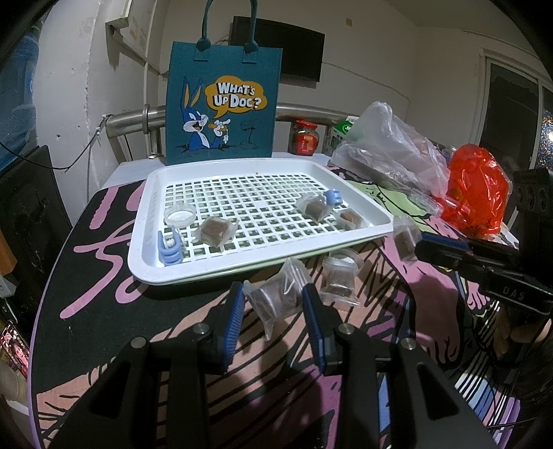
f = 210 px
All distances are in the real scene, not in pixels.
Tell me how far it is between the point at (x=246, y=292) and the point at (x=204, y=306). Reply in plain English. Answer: The straight-line distance between the point at (x=246, y=292) and the point at (x=204, y=306) is 73 mm.
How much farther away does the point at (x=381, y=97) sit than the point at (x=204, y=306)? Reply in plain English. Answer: Subtracting the depth of the point at (x=204, y=306) from that of the point at (x=381, y=97) gives 1559 mm.
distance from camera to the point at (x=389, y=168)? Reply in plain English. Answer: From the look of it, the point at (x=389, y=168) is 442 mm from the camera.
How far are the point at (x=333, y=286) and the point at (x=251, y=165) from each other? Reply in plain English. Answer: As the crow flies, the point at (x=333, y=286) to the point at (x=251, y=165) is 278 mm.
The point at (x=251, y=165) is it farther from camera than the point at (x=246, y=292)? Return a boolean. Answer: true
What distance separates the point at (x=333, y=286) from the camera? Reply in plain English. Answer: The camera is separated from the point at (x=333, y=286) by 185 mm.
